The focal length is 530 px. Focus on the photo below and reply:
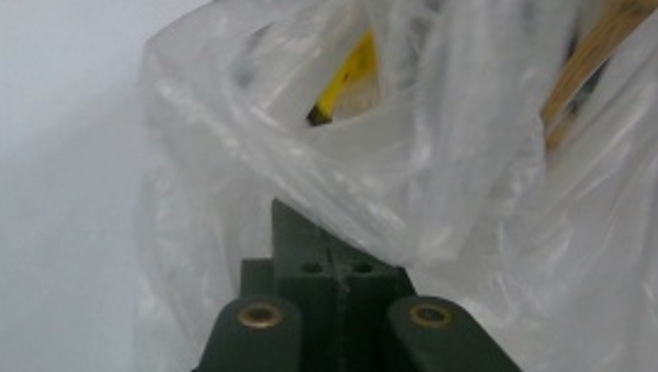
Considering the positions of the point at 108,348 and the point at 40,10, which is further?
the point at 40,10

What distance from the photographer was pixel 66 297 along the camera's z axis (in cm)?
15.6

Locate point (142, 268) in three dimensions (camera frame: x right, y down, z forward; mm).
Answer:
(-60, 27, 163)

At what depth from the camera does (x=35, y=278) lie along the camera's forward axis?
157mm

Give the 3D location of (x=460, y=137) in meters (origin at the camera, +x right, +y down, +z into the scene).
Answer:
(0.025, -0.009, 0.108)

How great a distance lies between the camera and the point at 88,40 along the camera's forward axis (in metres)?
0.232

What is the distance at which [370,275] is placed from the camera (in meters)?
0.080

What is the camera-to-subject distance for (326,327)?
7.9 cm

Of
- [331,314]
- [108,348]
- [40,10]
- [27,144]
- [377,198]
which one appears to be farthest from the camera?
[40,10]

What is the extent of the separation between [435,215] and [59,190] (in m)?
0.139

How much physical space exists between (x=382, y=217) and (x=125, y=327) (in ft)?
0.326

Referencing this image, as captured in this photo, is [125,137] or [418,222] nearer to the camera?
[418,222]

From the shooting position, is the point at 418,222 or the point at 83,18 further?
the point at 83,18

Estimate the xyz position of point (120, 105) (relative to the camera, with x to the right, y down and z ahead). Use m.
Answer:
(-0.087, -0.033, 0.211)

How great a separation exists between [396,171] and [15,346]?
12.2 cm

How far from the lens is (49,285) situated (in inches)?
6.18

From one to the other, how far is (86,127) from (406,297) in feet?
0.552

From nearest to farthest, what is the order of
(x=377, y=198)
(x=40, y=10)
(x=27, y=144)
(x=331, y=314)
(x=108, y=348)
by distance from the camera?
(x=331, y=314)
(x=377, y=198)
(x=108, y=348)
(x=27, y=144)
(x=40, y=10)

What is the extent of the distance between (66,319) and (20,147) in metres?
0.075

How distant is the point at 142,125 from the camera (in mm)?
207

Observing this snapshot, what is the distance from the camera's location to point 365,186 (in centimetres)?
10.2

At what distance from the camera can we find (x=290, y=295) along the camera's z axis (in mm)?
78
